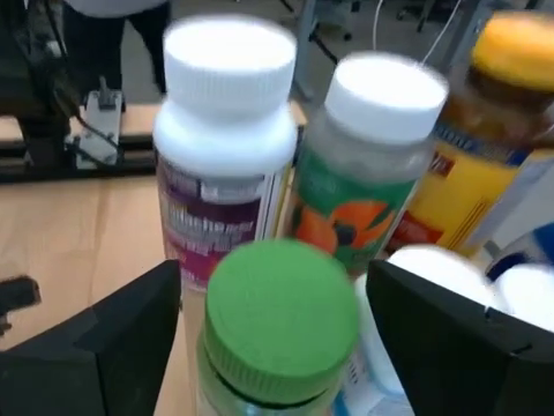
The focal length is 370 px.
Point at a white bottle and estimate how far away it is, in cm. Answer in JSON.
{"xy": [224, 126], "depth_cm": 14.3}
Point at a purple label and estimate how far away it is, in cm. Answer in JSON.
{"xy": [214, 221], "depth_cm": 16.5}
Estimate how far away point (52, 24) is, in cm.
40.1
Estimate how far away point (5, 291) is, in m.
0.24
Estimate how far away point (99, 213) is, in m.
0.45
